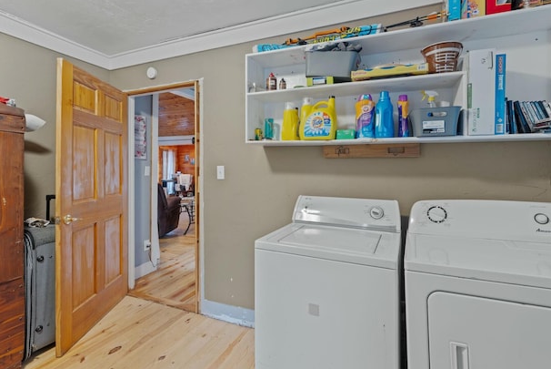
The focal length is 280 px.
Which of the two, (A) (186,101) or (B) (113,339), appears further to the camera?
(A) (186,101)

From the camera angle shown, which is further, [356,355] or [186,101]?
[186,101]

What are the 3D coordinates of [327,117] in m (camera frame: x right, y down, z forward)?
(0.30, -0.39, 1.66)

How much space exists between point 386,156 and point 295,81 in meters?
0.78

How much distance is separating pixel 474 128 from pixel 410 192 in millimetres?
487

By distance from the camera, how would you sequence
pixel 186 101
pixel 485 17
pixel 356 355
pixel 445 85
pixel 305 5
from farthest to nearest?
pixel 186 101 → pixel 305 5 → pixel 445 85 → pixel 485 17 → pixel 356 355

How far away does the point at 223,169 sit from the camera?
2.20 m

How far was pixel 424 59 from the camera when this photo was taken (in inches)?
62.8

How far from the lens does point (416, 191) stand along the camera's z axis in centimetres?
166

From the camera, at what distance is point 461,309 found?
944 mm

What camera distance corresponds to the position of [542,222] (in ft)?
4.19

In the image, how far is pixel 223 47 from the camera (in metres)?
2.17

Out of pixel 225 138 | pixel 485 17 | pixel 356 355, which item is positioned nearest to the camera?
pixel 356 355

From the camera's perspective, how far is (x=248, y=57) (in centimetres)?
181

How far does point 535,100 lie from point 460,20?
552mm

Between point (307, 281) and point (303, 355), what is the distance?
323mm

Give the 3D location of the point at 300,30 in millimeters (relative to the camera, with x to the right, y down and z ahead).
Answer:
(167, -1028, 1908)

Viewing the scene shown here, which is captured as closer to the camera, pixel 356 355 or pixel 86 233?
pixel 356 355

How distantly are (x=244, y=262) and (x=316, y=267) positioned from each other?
1.10 metres

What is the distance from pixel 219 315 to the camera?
88.0 inches

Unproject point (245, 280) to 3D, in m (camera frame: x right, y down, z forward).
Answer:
(-0.23, 0.72, 2.15)

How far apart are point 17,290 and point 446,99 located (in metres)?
2.62

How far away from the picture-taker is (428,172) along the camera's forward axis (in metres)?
1.64
